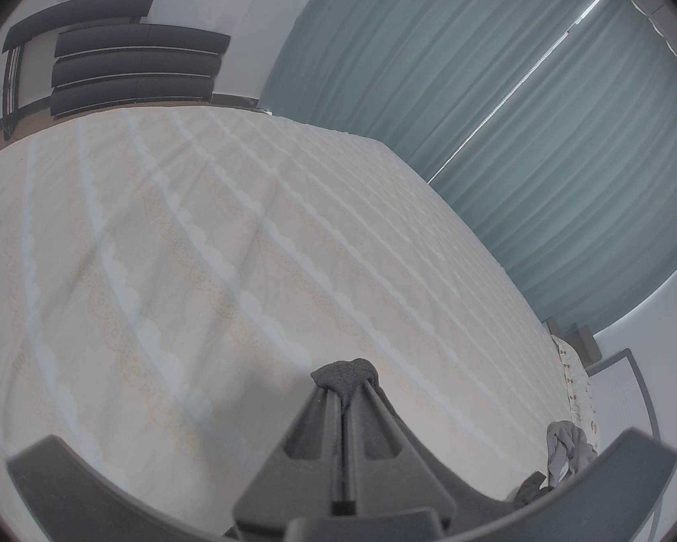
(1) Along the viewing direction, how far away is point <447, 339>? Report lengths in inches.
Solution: Measured from the camera, point <447, 339> is 11.0in away.
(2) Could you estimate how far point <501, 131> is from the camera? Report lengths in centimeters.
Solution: The z-distance from the camera to point <501, 131> is 85.3cm.
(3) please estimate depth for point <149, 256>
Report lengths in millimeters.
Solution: From the viewpoint of this photo, point <149, 256> is 134mm away.
